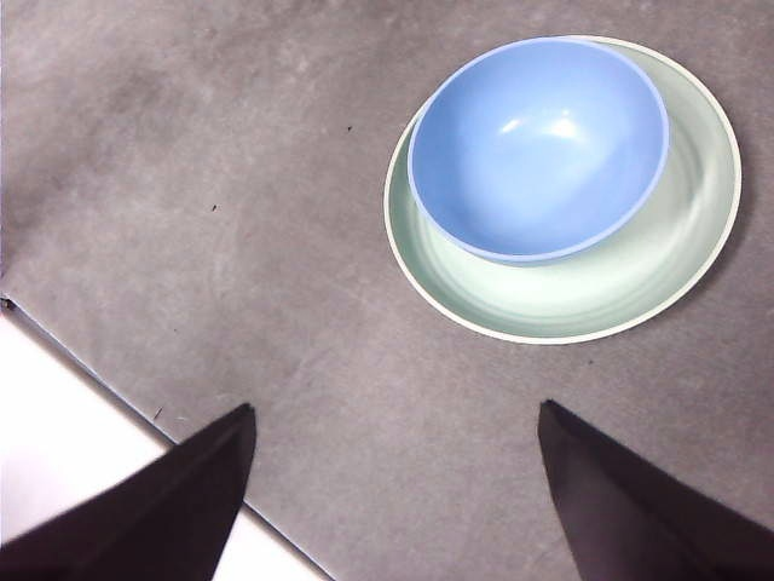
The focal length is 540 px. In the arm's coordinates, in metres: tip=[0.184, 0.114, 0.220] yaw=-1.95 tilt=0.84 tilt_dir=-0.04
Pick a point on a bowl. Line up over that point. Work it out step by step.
Bowl: at (538, 145)
Going straight down, the gripper lands at: (523, 483)
Error right in the picture ≈ 0.028 m
Error up in the picture ≈ 0.210 m
Picture right, in the arm's axes = (cos(yaw), sin(yaw)) = (cos(-1.95), sin(-1.95)) = (-0.370, -0.929)
Picture up, in the arm's axes = (-sin(yaw), cos(yaw)) = (0.929, -0.370)
Move = error right · picture right + error up · picture up = 0.028 · (-0.370, -0.929) + 0.210 · (0.929, -0.370) = (0.185, -0.104) m
Target = tip + move = (0.184, 0.114) + (0.185, -0.104) = (0.369, 0.010) m
Length of the move = √(0.185² + (-0.104)²) = 0.212 m
Lined up before moving (within 0.02 m)? 0.212 ≥ 0.02, so no
